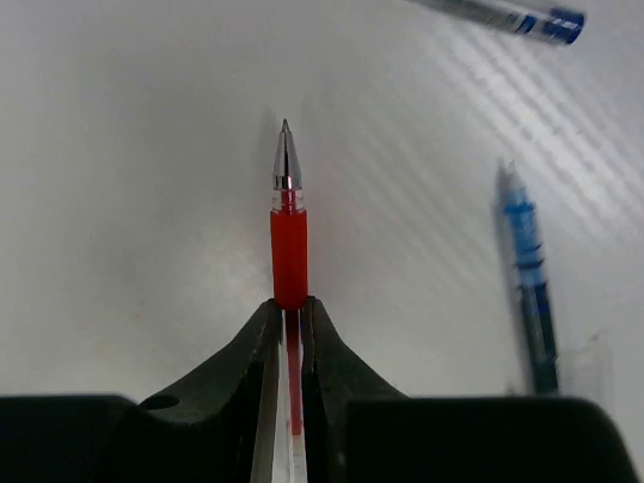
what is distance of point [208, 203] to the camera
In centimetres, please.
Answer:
15.2
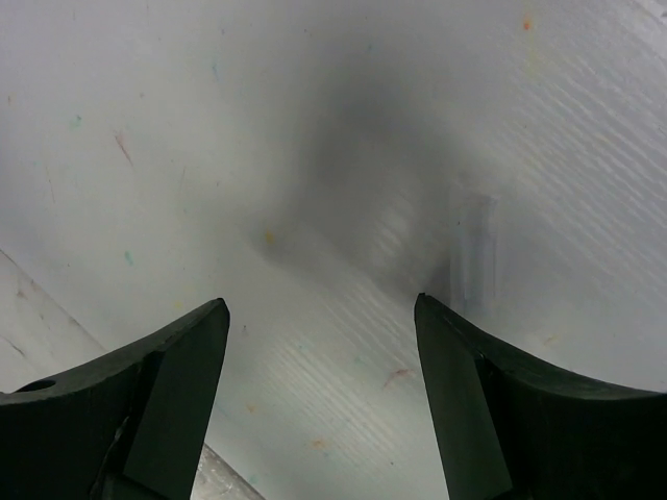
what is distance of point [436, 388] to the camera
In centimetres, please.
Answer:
12.1
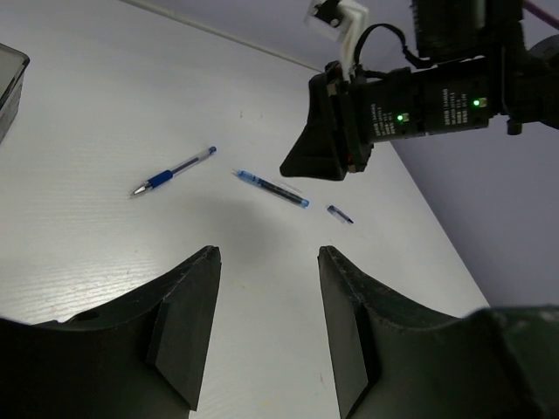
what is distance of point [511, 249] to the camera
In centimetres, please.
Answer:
71.3
